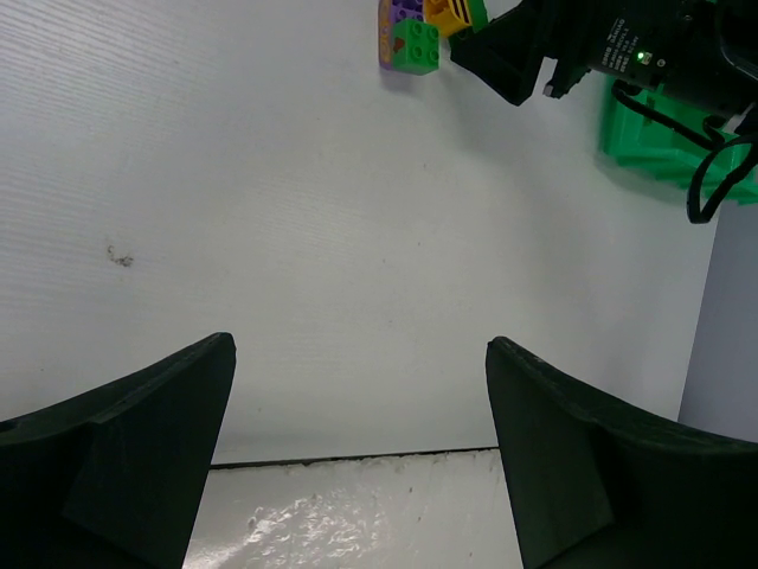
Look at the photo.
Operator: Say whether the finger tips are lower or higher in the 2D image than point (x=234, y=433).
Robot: The finger tips are higher in the 2D image.
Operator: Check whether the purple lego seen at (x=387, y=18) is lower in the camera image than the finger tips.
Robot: No.
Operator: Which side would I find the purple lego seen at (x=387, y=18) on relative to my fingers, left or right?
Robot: The side of the gripper that the purple lego seen at (x=387, y=18) is on is the right.
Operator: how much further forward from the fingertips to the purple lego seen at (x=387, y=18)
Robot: Along where the gripper points, the separation between its tips and the purple lego seen at (x=387, y=18) is 11.8in.
